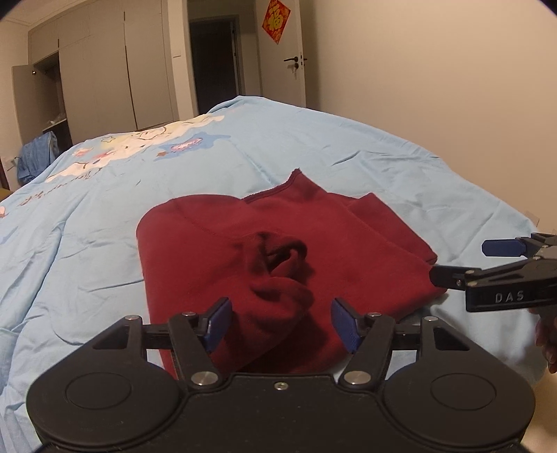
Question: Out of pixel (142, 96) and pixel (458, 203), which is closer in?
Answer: The closer one is pixel (458, 203).

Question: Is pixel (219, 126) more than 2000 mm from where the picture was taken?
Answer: Nope

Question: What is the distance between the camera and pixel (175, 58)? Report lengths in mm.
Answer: Roughly 2109 mm from the viewpoint.

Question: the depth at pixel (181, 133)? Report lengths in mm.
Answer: Looks like 1029 mm.

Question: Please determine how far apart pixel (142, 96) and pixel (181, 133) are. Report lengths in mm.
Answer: Roughly 1881 mm.

